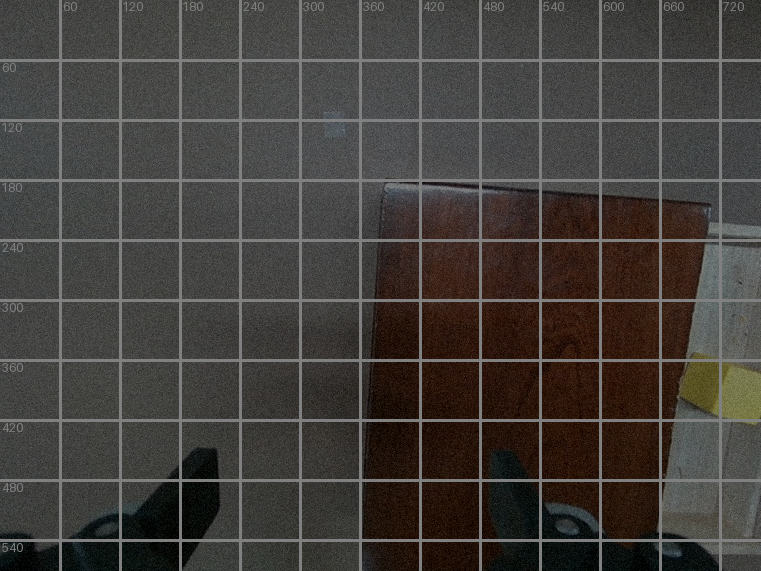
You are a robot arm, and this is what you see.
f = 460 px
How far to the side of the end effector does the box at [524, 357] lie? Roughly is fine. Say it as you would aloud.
Twelve centimetres right.
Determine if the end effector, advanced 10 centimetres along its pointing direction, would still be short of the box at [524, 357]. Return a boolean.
True
